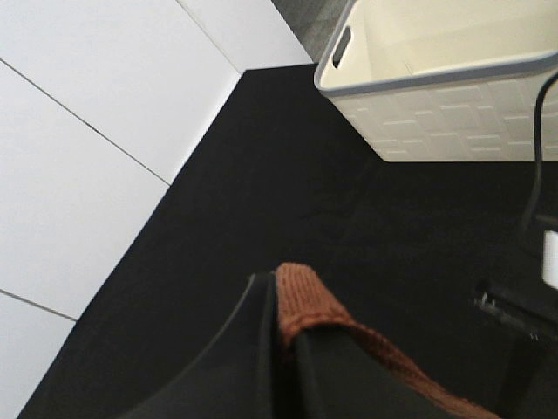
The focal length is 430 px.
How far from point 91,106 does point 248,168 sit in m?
0.409

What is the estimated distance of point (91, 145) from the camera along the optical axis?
1.021 meters

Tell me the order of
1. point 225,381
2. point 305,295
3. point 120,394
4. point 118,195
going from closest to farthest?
1. point 225,381
2. point 305,295
3. point 120,394
4. point 118,195

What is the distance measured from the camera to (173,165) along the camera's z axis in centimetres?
118.5

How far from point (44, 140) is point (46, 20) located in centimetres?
25.4

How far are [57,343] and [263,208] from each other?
1.925 feet

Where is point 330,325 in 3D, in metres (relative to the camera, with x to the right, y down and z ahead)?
(0.011, 0.027, 0.088)

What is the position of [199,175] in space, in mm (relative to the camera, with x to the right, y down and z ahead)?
(-190, -37, 1047)

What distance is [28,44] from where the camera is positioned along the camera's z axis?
907mm

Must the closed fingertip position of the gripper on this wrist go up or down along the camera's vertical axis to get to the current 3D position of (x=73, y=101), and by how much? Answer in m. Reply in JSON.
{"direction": "up", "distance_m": 0.232}

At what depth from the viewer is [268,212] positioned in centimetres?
81.3

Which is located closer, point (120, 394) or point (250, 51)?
point (120, 394)

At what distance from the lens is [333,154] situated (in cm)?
78.4

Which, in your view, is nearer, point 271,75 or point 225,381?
point 225,381

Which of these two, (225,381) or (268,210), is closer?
(225,381)

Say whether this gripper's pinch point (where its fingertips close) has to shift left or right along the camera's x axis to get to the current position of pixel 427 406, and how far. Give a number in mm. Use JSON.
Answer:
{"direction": "right", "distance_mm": 21}

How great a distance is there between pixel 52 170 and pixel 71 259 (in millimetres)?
209

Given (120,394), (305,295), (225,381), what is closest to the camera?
(225,381)

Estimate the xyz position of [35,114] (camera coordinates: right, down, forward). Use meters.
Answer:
(-0.517, -0.161, 0.928)

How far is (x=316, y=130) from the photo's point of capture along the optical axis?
0.855 meters

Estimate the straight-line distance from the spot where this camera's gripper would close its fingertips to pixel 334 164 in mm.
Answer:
661

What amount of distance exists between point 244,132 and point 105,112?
33.8cm

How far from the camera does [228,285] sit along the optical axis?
77.1 cm

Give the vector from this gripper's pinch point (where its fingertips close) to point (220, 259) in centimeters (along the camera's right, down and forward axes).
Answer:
(-11.0, 10.1, 70.5)

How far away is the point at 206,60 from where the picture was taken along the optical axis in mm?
1234

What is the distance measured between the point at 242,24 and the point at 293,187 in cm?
72.8

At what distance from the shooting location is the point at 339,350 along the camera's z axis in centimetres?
7.9
